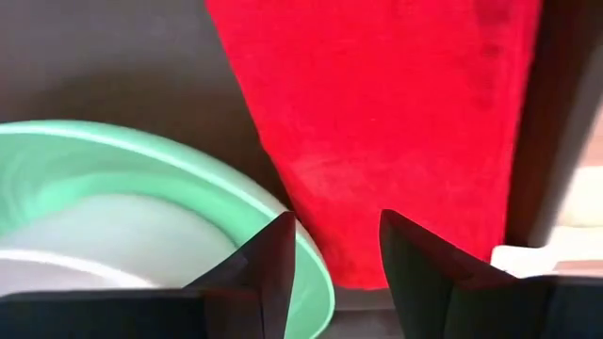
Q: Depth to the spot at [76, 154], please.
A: 16.8 centimetres.
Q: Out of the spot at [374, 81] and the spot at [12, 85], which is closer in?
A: The spot at [374, 81].
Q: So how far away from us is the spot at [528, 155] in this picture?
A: 14.1 centimetres.
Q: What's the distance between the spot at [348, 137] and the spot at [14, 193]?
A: 21.3 centimetres.
